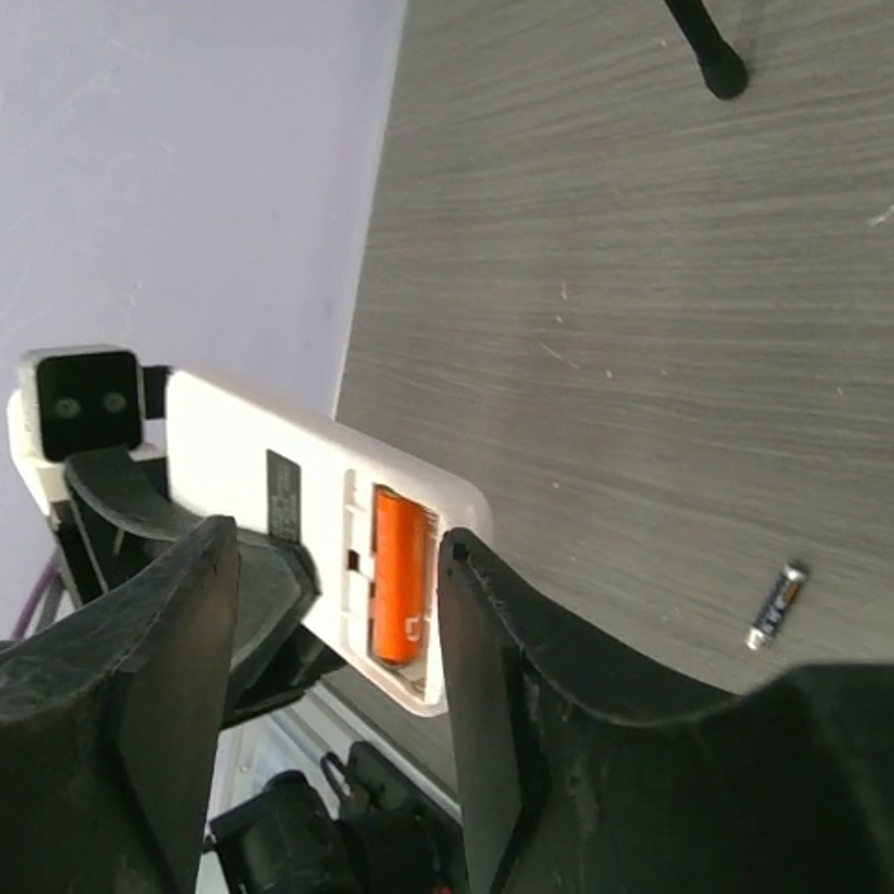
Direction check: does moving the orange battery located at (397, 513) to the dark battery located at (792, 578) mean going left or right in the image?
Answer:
Right.
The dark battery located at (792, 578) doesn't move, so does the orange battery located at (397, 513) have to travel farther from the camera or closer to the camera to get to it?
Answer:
Farther.
